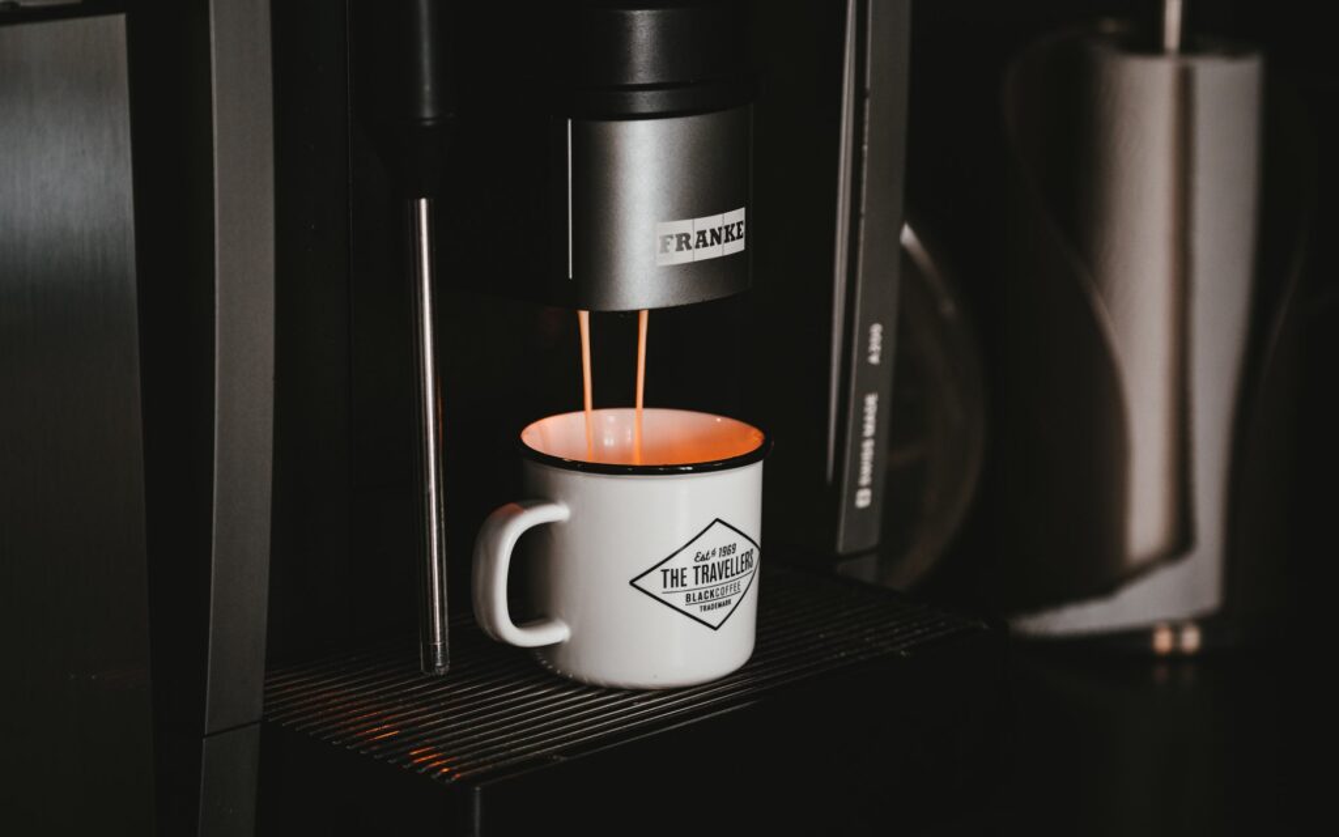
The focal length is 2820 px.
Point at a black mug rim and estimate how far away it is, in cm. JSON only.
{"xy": [650, 468], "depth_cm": 94.8}
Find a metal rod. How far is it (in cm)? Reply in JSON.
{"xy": [430, 444], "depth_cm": 93.9}
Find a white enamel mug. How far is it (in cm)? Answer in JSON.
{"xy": [632, 548], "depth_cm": 95.3}
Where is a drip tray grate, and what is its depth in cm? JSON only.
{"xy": [570, 713], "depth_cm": 94.4}
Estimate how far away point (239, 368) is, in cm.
88.5
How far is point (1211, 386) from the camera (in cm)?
134.6
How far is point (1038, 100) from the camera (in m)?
1.339
